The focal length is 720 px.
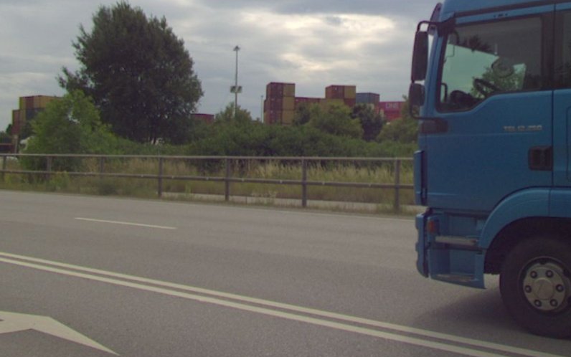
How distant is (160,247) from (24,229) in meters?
3.93

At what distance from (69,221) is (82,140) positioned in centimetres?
1862

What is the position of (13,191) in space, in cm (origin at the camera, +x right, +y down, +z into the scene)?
(-902, 38, 2376)

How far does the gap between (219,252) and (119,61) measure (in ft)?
151

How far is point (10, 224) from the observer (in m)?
13.7

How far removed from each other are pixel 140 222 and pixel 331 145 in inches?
599

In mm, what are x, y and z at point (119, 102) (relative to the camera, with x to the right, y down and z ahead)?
(-12210, -5486, 52312)

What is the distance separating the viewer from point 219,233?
470 inches

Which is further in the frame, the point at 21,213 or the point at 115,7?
the point at 115,7

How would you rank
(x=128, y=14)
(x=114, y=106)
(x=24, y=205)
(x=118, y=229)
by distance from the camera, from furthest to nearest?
(x=128, y=14) → (x=114, y=106) → (x=24, y=205) → (x=118, y=229)

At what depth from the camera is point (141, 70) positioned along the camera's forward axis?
53.9m

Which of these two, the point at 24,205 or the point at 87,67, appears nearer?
the point at 24,205

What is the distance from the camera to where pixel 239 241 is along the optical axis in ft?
35.8

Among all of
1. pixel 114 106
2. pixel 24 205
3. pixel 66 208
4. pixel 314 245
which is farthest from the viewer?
pixel 114 106

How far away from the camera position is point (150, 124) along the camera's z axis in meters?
53.7

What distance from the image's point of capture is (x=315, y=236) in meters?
11.7

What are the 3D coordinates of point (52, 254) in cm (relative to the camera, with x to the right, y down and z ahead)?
(-315, 100, 975)

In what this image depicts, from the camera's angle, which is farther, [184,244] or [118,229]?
[118,229]

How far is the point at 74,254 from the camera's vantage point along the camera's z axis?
975 centimetres

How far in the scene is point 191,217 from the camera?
588 inches

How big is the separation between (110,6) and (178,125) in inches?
432

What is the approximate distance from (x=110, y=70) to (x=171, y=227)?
4316cm

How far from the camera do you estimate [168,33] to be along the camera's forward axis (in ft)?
186
